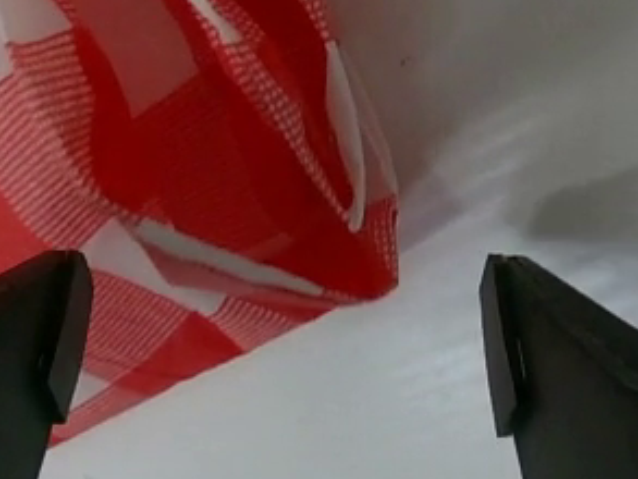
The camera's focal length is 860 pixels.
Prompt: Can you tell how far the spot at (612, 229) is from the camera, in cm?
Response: 15.1 cm.

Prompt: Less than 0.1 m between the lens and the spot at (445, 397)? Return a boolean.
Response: False

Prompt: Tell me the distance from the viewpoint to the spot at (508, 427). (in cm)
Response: 14.2 cm.

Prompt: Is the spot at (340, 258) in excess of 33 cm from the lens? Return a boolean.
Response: False

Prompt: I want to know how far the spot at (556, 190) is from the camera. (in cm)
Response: 15.1 cm.

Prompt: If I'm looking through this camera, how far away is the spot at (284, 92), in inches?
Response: 5.4 in.

